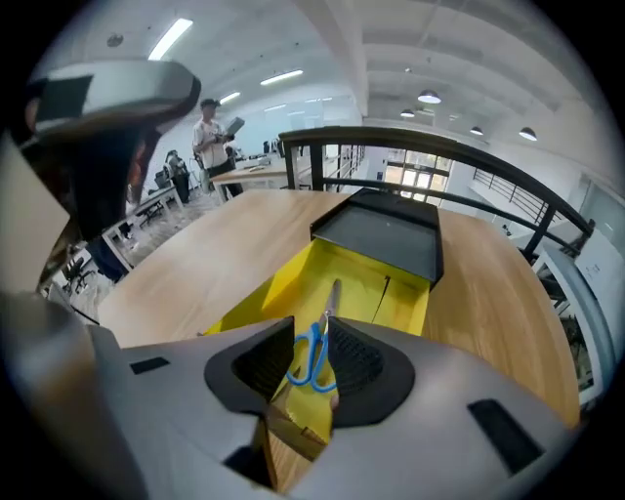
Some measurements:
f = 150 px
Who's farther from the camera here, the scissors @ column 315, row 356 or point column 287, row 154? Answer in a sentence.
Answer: When the scissors @ column 315, row 356 and point column 287, row 154 are compared by camera distance, the farther is point column 287, row 154.
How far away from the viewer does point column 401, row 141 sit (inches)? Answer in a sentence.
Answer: The estimated depth of point column 401, row 141 from the camera is 17.4 inches.
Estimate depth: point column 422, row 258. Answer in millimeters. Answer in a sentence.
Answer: The z-distance from the camera to point column 422, row 258 is 204 millimeters.
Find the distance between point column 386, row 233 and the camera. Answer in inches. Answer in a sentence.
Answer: From where the picture was taken, point column 386, row 233 is about 10.1 inches away.
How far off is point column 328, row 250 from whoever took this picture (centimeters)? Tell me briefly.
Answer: Point column 328, row 250 is at a depth of 28.3 centimeters.
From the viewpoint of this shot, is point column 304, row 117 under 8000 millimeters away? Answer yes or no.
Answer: Yes.
